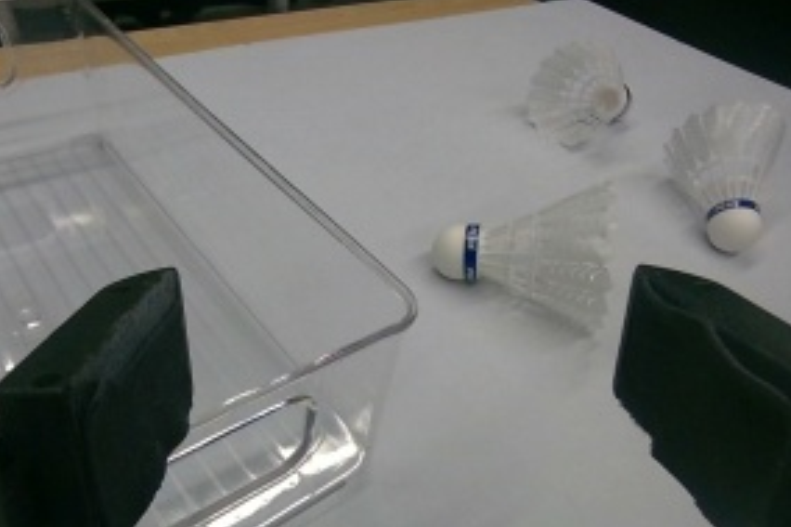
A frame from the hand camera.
Compared to 0.02 m, is the white shuttlecock near (719, 151) wider? Write 1 for yes and 0 for no.
1

What depth does the camera see the tray near (6, 171) at? Report lengths in m.
roughly 0.308 m

What's the distance from my viewpoint to the white shuttlecock near (719, 151)? Report lengths in m.
roughly 0.342 m

